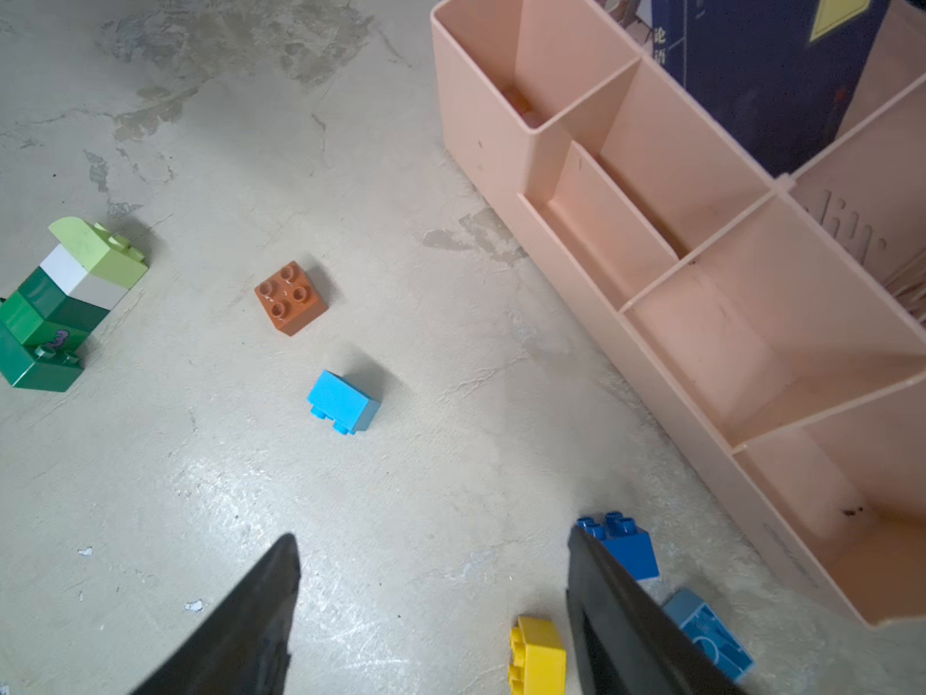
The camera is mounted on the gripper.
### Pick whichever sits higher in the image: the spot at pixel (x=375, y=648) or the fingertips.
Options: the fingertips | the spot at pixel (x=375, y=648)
the fingertips

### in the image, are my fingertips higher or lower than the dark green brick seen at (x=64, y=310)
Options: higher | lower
lower

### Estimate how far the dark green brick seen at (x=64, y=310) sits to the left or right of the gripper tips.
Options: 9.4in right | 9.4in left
9.4in left

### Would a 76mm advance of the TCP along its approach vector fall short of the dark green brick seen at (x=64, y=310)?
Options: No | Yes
Yes

